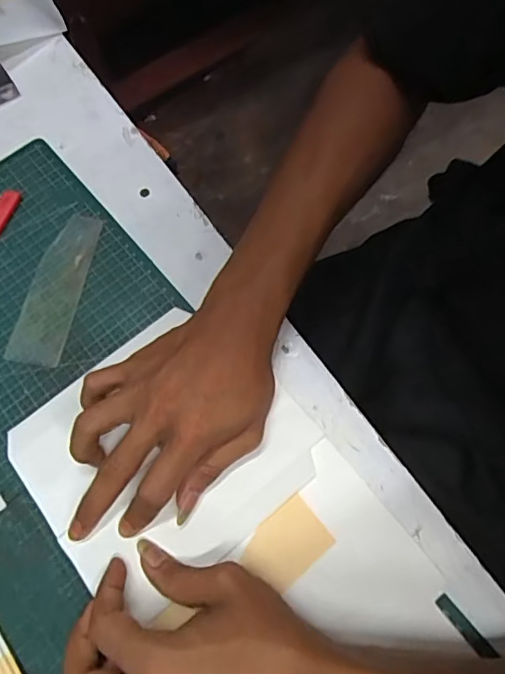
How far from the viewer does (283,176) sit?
0.362 m

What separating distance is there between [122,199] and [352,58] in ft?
0.683

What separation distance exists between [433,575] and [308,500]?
8.5cm

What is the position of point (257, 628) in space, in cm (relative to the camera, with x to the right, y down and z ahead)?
(0.1, 14.5, 27.8)

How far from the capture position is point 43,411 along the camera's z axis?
36.4 centimetres

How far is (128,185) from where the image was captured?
42.5 cm

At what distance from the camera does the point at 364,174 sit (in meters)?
0.378

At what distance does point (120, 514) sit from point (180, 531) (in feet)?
0.133

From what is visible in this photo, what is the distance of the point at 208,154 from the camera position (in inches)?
48.51

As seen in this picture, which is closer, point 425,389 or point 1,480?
point 1,480

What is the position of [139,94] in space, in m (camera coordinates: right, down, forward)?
(-0.222, -0.478, 0.965)

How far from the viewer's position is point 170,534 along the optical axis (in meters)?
0.338

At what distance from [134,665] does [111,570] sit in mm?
63

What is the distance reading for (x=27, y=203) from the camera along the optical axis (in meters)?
0.418

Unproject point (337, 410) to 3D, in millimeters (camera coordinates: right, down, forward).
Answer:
(58, 48, 369)

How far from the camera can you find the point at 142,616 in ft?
1.073

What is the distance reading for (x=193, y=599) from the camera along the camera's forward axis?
0.305 m

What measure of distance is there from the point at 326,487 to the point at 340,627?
0.255 feet

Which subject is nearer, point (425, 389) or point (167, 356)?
point (167, 356)

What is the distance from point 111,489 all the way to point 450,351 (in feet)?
0.960

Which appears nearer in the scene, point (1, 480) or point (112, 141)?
point (1, 480)
